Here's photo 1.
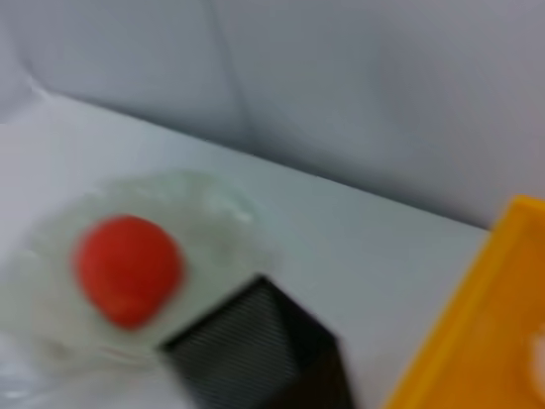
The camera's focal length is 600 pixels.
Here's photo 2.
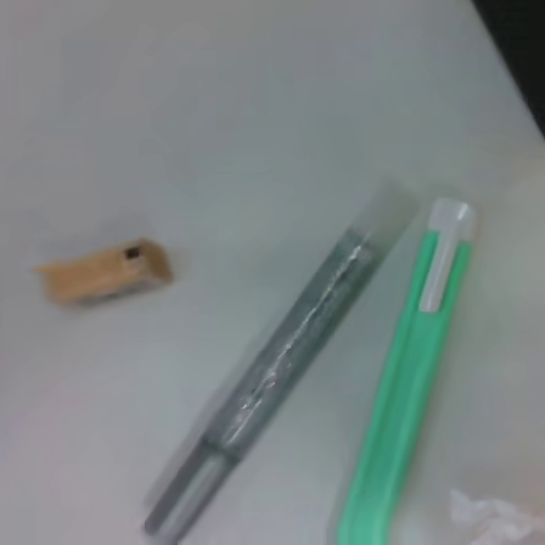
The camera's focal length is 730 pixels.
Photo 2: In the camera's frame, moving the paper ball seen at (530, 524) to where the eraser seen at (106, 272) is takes 0.126 meters left, 0.076 meters up and 0.003 meters back.
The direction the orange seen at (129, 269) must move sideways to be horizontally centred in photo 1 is right.
